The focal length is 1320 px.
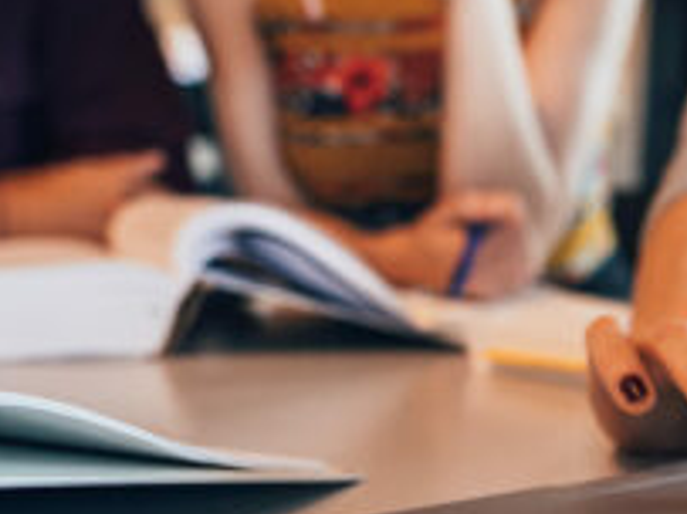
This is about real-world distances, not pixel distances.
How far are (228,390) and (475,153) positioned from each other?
23.5 inches

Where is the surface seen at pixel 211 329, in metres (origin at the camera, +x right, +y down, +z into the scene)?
(-0.09, 0.05, 0.99)

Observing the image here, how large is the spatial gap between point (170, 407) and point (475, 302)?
42 cm

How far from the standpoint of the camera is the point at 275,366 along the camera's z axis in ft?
2.72

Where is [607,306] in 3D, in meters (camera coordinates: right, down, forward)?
(0.21, 0.04, 1.02)

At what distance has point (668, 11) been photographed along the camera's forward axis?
527 cm

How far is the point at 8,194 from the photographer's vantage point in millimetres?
1307

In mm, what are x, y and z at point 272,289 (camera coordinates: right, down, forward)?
(-41, 21, 838)

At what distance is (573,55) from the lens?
1.39 metres

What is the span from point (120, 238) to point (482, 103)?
398 millimetres

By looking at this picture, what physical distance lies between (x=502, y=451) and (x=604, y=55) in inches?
36.1

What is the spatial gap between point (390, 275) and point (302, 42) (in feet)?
1.19

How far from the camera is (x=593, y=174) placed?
1.51 meters

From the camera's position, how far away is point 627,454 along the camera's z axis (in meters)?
0.56

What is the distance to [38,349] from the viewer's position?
852 mm

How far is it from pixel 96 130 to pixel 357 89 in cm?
27

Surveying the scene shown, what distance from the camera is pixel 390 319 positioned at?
0.86 meters

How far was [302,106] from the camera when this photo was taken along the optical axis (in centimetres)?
143
